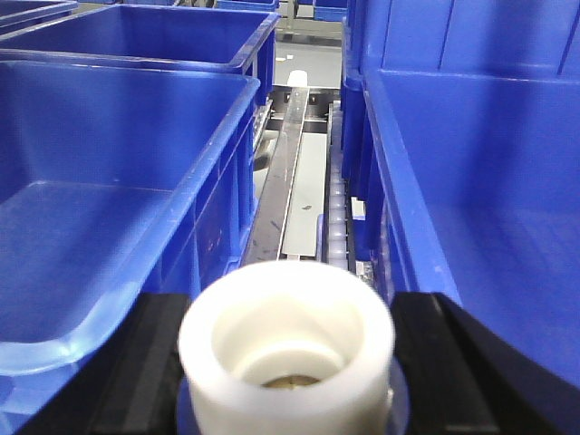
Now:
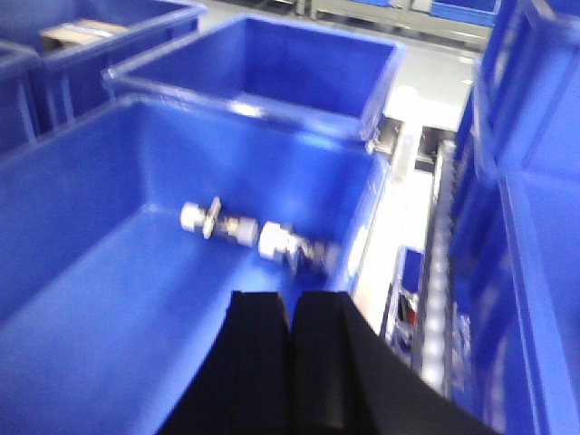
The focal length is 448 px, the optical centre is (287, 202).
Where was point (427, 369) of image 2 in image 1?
[332, 263]
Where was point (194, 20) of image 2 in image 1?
[65, 12]
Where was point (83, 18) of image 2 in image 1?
out of view
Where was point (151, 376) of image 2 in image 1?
[53, 316]
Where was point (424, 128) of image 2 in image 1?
[314, 93]
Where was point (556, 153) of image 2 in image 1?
[406, 51]
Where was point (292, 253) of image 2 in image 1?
hidden
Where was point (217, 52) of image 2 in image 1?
[92, 37]
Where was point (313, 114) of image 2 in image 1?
hidden
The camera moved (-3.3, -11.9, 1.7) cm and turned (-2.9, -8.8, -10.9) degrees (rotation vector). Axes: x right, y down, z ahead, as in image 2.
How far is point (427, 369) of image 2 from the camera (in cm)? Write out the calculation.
Match in image 1: (332, 263)
Lens distortion: small
Corrected for the turn = (332, 263) rotated by (2.9, 8.8, 10.9) degrees = (392, 256)
Parallax in y = 256 - 369 = -113 px
Pixels from centre = 256 - 202 = 54 px
Depth = (focal length * move down - pixels from centre * move ahead) / parallax = (448 * (-11.9) - 54 * 1.7) / (-113) = (-5331.2 - 91.8) / (-113) = -5423 / (-113) = 48.0 cm
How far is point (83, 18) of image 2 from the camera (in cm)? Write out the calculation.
Match in image 1: out of view, so can't triangulate
Estimated depth ≈ 104.0 cm
